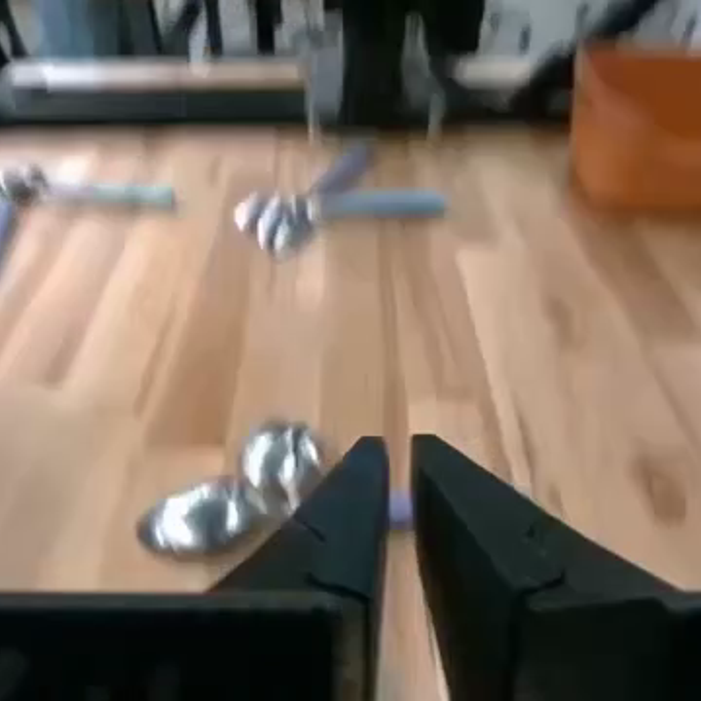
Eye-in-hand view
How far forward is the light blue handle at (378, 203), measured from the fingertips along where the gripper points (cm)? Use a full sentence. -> The forward offset of the light blue handle at (378, 203) from the gripper's fingertips along the tool axis is 37.3 cm.
